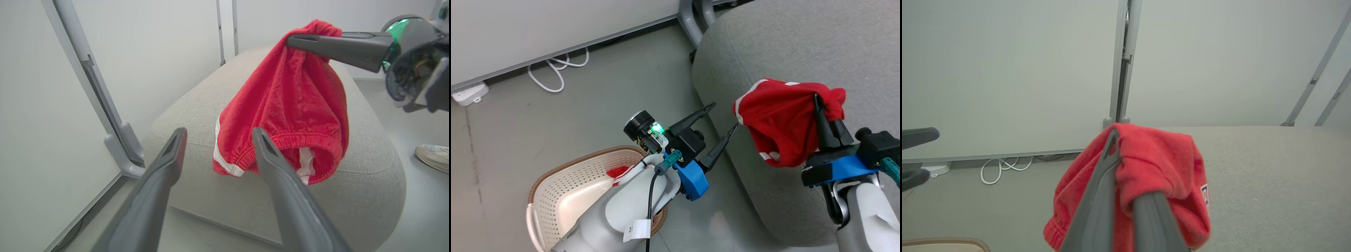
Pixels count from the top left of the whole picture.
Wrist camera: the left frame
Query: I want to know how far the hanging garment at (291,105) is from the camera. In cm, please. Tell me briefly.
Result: Roughly 17.7 centimeters.
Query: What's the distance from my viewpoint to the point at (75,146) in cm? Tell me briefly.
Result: Somewhere near 49.8 centimeters.
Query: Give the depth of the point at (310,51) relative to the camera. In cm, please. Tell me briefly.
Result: Estimated at 15.5 centimeters.
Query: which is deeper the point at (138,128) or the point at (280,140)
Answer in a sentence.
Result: I think the point at (138,128).
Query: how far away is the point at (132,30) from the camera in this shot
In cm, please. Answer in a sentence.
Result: The camera is 63.7 centimeters from the point at (132,30).
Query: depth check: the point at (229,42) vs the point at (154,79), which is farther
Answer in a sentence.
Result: That would be the point at (229,42).
